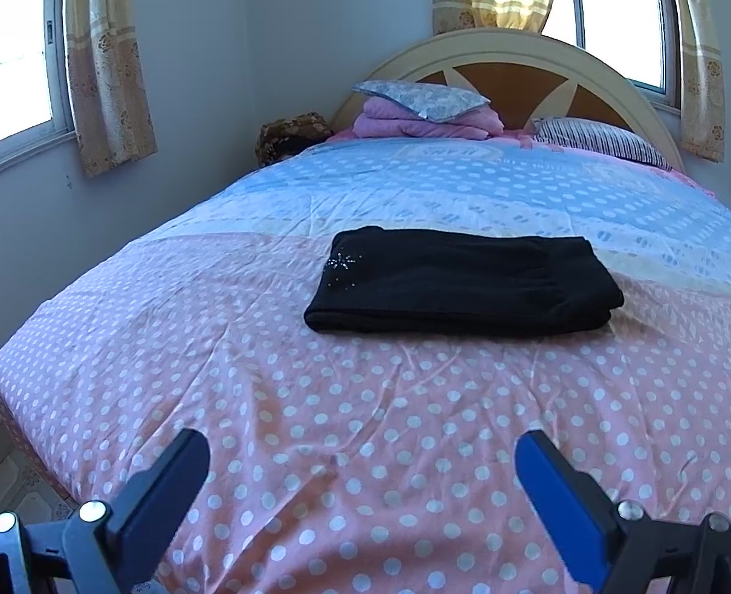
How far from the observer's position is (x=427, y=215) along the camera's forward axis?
1.846 feet

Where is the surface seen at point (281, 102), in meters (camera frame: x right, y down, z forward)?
(-0.478, -1.143, 1.910)

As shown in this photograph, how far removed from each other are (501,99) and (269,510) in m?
1.915

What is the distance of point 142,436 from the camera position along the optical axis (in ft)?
0.758

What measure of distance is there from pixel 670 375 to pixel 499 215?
382mm

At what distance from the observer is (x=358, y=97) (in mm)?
1763

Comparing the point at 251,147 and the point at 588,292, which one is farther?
the point at 251,147

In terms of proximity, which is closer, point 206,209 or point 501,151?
point 206,209

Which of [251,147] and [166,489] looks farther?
[251,147]

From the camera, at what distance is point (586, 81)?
4.412ft

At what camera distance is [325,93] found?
1.829m

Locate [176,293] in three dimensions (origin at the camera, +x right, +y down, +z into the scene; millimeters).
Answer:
(-227, -8, 405)

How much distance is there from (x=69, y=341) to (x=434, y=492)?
0.436 metres

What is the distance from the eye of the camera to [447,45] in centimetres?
150.0

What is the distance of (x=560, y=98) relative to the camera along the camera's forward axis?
1.444 m

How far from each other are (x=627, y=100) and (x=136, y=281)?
81.38 inches

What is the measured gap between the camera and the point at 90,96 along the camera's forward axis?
0.939m

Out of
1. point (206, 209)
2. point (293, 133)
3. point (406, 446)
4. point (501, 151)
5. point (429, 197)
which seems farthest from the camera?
point (293, 133)

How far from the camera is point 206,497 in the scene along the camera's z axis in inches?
7.59

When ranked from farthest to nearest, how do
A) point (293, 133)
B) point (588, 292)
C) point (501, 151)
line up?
point (293, 133), point (501, 151), point (588, 292)

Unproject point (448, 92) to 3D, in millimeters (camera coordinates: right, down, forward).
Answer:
(334, -828, 1305)

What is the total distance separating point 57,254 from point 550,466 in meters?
1.525

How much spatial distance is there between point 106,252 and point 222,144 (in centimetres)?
84.8
